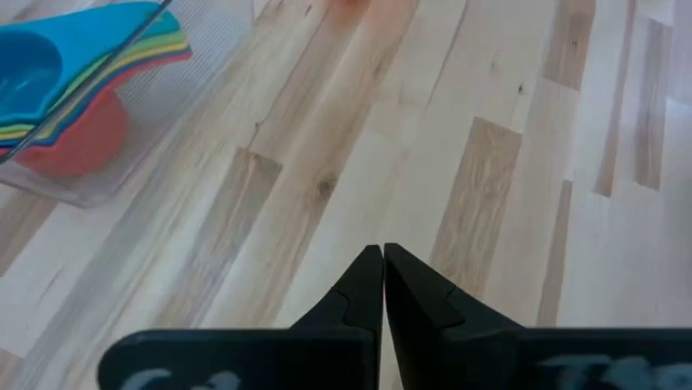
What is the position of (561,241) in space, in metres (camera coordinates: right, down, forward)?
(0.173, 0.035, 0.283)

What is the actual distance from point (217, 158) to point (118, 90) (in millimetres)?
103

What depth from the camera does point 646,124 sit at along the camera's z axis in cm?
33.4

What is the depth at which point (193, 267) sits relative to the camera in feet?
0.801

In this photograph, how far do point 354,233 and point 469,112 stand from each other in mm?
155

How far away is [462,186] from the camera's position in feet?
0.948

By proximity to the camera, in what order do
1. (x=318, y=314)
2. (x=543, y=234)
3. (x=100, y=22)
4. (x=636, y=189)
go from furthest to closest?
(x=636, y=189) → (x=543, y=234) → (x=100, y=22) → (x=318, y=314)

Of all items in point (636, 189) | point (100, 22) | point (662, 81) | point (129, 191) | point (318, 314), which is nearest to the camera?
point (318, 314)

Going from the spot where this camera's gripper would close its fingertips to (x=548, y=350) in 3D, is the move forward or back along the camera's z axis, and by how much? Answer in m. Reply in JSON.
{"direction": "back", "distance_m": 0.074}

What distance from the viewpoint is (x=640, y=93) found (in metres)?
0.347

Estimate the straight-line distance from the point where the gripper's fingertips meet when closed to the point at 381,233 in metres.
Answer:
0.159

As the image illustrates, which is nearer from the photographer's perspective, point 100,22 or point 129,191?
point 100,22

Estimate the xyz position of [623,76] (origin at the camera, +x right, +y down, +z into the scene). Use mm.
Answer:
(278, -124, 352)

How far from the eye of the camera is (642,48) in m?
0.368

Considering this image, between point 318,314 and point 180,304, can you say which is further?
point 180,304

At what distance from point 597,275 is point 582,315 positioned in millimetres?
37

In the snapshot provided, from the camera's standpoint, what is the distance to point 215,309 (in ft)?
0.777

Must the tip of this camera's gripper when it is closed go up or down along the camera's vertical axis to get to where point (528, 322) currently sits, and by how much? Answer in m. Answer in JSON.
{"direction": "down", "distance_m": 0.073}

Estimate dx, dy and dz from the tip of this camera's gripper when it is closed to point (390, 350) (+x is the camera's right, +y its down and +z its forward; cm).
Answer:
(1.9, 8.7, 13.4)

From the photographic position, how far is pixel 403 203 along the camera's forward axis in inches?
10.96

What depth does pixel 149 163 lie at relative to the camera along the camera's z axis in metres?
0.265

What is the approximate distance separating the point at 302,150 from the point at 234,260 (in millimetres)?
100

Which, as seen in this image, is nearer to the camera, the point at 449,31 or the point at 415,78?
the point at 415,78

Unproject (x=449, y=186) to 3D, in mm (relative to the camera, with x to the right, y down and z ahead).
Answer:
(82, -10, 288)

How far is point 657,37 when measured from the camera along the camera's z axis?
0.376 metres

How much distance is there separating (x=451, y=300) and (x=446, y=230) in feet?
0.702

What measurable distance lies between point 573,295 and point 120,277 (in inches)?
13.08
